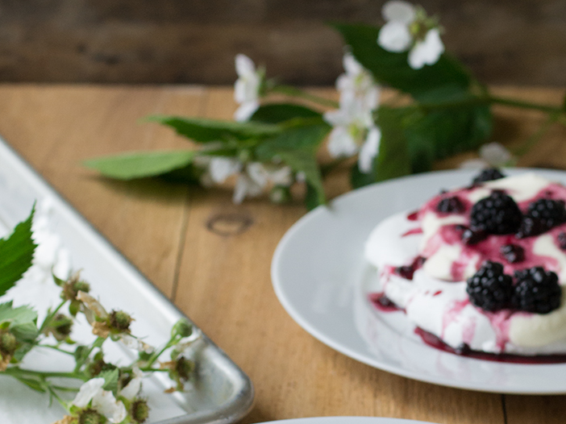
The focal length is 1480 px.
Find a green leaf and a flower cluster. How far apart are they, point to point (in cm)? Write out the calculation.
Green leaf: at (401, 71), depth ≈ 77.6 cm
Flower cluster: at (355, 115), depth ≈ 74.9 cm
Gap in the image plane ≈ 3.6 cm
Depth gap = 77.6 - 74.9 = 2.7 cm
Total distance = √(gap in the image plane² + depth gap²) = √(3.6² + 2.7²) = 4.5 cm
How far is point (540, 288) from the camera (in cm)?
60.0
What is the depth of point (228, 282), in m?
0.682
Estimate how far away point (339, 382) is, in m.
0.615
